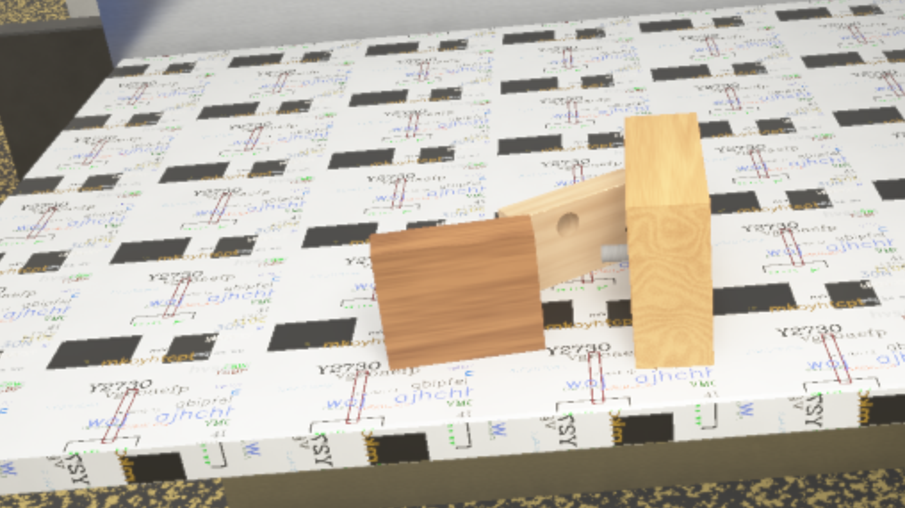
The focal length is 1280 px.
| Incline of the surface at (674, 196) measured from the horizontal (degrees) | 2 |
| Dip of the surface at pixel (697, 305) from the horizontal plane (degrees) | 90 |
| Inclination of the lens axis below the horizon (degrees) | 27 |
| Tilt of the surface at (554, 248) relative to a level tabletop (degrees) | 90 |
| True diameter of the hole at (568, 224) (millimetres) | 19 |
